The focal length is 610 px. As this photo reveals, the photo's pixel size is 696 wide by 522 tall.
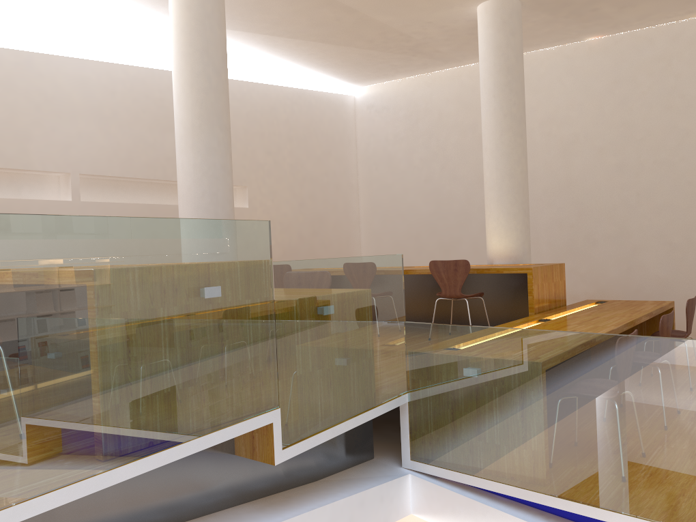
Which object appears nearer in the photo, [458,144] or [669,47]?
[669,47]

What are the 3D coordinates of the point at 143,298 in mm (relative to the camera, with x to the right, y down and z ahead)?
(-656, 121, 1944)

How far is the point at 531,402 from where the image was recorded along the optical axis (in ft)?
9.38

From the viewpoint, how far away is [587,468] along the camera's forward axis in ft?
8.82

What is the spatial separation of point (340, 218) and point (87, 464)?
7.13 meters

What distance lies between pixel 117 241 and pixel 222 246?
0.44 meters

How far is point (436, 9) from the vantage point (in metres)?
6.07

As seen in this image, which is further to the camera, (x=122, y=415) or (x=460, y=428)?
(x=460, y=428)

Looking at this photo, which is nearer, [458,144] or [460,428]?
[460,428]

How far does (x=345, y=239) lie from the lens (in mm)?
8839

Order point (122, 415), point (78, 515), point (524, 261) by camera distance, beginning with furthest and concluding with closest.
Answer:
point (524, 261) → point (78, 515) → point (122, 415)

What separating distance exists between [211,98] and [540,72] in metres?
4.47

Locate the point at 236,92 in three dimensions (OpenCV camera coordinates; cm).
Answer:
(-134, -202, 727)

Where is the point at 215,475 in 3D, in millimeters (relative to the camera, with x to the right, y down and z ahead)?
(-547, 886, 2495)

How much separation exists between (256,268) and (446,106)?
6348 mm

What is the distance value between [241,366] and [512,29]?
4.82 metres

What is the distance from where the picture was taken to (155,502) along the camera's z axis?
2.24 metres

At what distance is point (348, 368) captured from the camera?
289 centimetres

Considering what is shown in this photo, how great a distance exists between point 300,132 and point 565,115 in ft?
11.0

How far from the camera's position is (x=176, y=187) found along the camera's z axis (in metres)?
6.82

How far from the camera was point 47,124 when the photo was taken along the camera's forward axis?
18.0ft

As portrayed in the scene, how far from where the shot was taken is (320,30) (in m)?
6.57

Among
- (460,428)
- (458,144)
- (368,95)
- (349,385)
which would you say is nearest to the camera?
(349,385)
